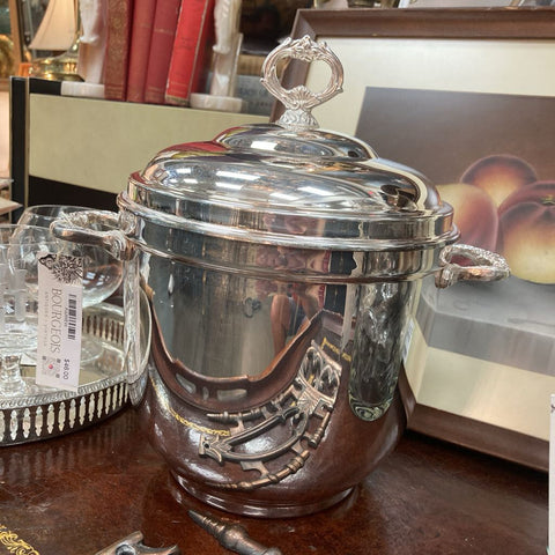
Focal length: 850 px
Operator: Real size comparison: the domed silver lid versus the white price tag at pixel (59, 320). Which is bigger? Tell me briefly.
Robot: That's the domed silver lid.
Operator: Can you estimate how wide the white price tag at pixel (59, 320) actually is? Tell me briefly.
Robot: My estimate is 30 millimeters.
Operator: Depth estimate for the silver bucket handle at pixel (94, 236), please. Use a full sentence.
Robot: The silver bucket handle at pixel (94, 236) sits about 552 millimeters away.
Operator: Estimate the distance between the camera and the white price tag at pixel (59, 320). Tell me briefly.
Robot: Around 602 millimeters.
